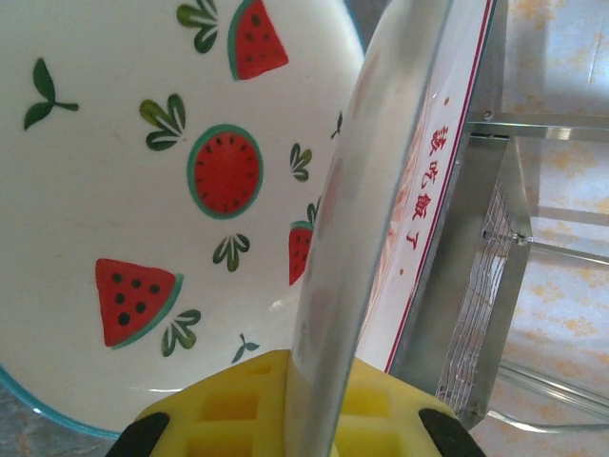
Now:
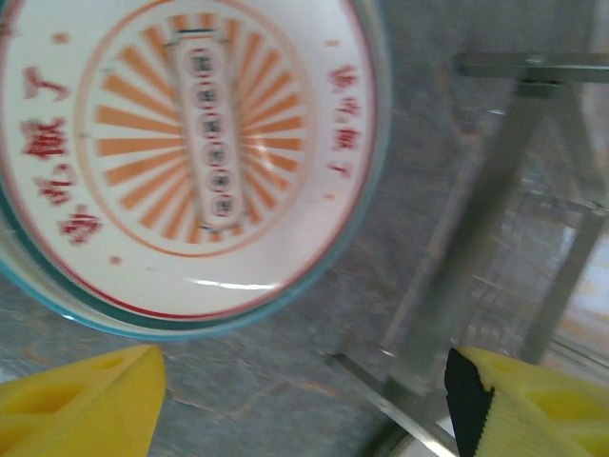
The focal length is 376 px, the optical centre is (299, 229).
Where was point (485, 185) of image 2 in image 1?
[453, 228]
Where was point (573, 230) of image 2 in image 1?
[503, 259]
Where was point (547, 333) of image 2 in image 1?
[495, 357]
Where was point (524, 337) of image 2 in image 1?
[475, 363]
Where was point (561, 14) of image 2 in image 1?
[481, 77]
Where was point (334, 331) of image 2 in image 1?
hidden
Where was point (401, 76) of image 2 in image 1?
hidden
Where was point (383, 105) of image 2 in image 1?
hidden
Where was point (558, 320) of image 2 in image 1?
[502, 343]
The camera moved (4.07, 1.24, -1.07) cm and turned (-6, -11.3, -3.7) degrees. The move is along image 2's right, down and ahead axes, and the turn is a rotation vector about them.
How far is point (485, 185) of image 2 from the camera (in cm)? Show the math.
Match in image 1: (453, 228)
Lens distortion: small
Without the rotation = (453, 228) rotated by (6, 11.3, 3.7) degrees = (551, 200)
Disparity in x = 551 − 485 = 66 px
Pixels from centre = 551 − 299 = 252 px
Depth = (focal length × move right − pixels from centre × move ahead) / disparity = (376 × 4.07 − 252 × (-1.07)) / 66 = (1530.32 − (-269.64)) / 66 = 1799.96 / 66 = 27.3 cm
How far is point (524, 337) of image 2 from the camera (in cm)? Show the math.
Match in image 1: (475, 363)
Lens distortion: small
Without the rotation = (475, 363) rotated by (6, 11.3, 3.7) degrees = (558, 347)
Disparity in x = 558 − 524 = 34 px
Pixels from centre = 558 − 299 = 259 px
Depth = (focal length × move right − pixels from centre × move ahead) / disparity = (376 × 4.07 − 259 × (-1.07)) / 34 = (1530.32 − (-277.13)) / 34 = 1807.45 / 34 = 53.2 cm
